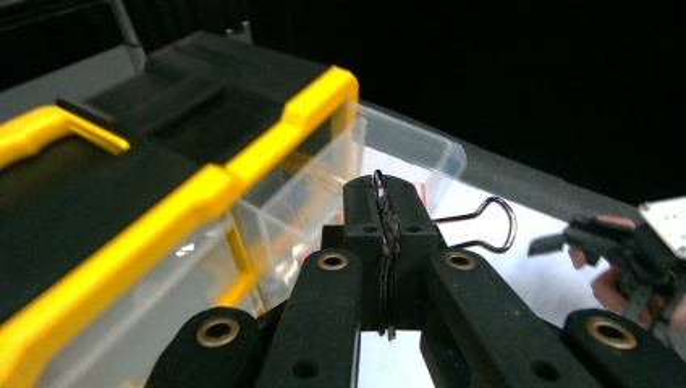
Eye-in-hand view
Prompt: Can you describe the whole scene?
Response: A black gripper with brass-colored rings at its joints reaches in from the bottom, with a bent wire loop sticking out near its tip. To the left is a black and yellow case with clear plastic compartments, and to the right a hand holds a black device above a white surface. The background is mostly dark.

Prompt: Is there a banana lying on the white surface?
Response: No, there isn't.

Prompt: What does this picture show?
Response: A black gripper is held over a white surface beside a black and yellow case with clear plastic compartments, with a hand holding another black device at the right.

Prompt: what is distance of the spot at (567, 86) to the camera
Roughly is fine.
Response: 46 in.

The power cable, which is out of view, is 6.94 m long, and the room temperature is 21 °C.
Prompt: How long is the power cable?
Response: The power cable is 6.94 m long.

Prompt: What is the distance between the camera and the organizer at (267, 138)? Roughly is fine.
Response: 8 in.

Prompt: how far past the point at (405, 149) is the spot at (515, 256), depth-wise
Roughly is fine.
Response: 11 in.

